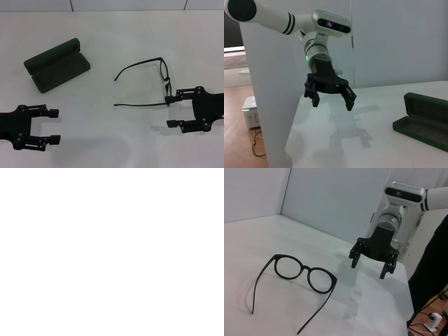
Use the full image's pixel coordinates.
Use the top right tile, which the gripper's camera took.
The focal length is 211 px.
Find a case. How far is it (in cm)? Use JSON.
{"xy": [425, 119], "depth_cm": 52.3}
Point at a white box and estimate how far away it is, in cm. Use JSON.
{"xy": [251, 112], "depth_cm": 198.7}
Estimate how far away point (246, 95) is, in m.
2.879
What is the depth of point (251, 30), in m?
0.705
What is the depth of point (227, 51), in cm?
405.5
